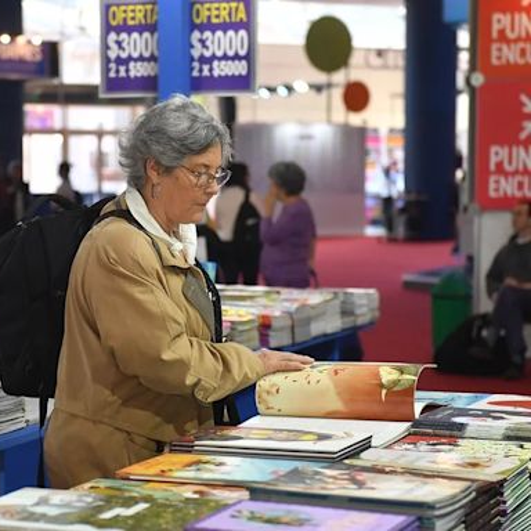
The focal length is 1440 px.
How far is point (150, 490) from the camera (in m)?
2.332
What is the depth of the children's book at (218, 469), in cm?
249.4
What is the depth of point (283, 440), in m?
2.701
